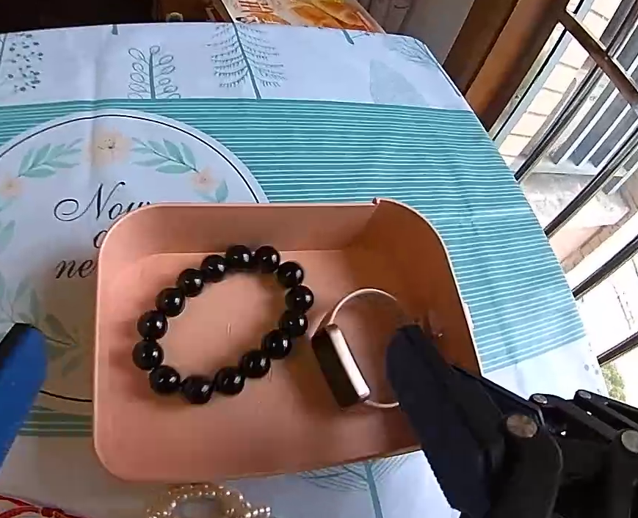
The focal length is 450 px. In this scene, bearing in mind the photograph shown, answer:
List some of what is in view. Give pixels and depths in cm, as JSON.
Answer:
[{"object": "pink tray", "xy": [142, 452], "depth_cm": 18.6}]

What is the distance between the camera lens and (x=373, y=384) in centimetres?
23.7

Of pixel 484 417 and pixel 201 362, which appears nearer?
pixel 484 417

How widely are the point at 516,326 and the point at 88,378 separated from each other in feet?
0.882

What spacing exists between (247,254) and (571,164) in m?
1.474

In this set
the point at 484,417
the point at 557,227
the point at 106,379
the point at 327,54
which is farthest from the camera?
the point at 557,227

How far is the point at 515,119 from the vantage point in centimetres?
81.5

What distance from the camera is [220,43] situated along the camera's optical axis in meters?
0.354

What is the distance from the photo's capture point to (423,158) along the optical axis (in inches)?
13.73

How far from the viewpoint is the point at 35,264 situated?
212 mm

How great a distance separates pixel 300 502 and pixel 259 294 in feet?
0.375

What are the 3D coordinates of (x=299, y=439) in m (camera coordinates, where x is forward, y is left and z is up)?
(0.213, 0.006, -0.090)

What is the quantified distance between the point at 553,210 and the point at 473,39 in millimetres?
957

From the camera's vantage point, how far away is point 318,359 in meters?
0.233

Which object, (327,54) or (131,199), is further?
(327,54)

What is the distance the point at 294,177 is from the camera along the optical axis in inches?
11.79

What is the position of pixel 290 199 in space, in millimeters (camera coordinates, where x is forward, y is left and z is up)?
(289, 18, 38)

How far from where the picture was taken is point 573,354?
11.79 inches
